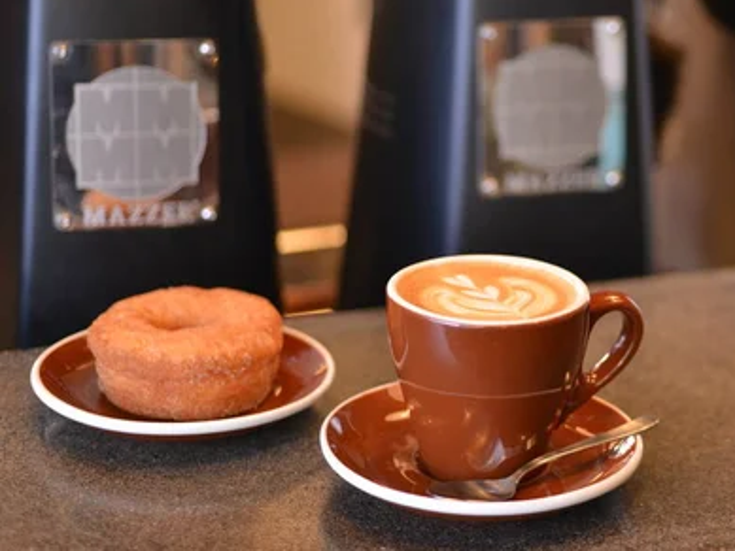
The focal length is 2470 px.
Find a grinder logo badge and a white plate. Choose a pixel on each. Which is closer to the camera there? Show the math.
Grinder logo badge: pixel (135, 136), depth ~ 133.6 cm
White plate: pixel (101, 412), depth ~ 117.6 cm
Compare the depths: 117.6 < 133.6
Answer: white plate
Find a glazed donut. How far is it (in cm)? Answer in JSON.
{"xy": [188, 353], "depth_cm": 115.7}
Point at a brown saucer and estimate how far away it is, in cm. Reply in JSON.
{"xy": [399, 478], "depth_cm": 112.3}
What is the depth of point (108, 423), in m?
1.15
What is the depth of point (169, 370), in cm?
115.1
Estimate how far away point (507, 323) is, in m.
1.08
